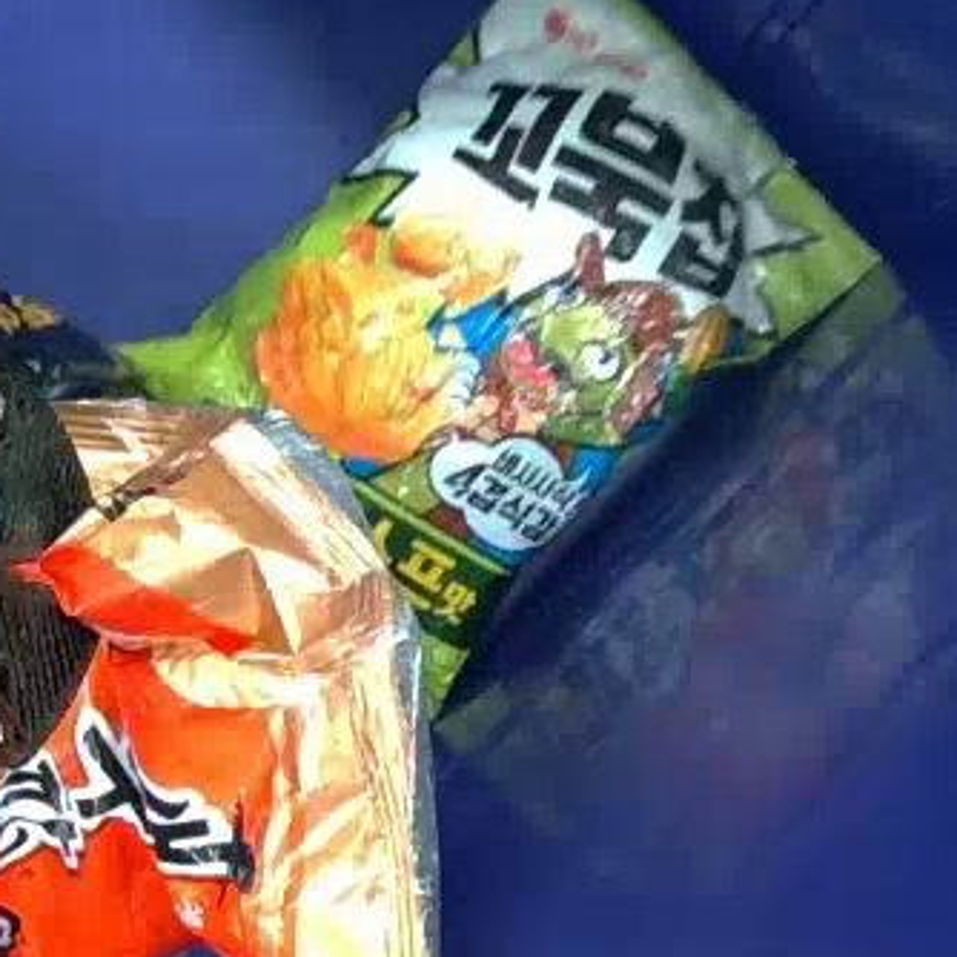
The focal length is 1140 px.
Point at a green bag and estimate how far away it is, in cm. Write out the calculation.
Position in the image: (551, 313)
Opposite edges: (359, 165), (634, 449)
Span in pixels = sqrt((634 - 359)^2 + (449 - 165)^2) = 395 px
Real span: about 12.8 cm
Depth = focal length * real span / span in pixels = 1140 * 12.8 / 395 = 36.9 cm
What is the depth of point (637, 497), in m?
0.370
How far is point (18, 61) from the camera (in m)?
0.390
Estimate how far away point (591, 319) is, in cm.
35.8
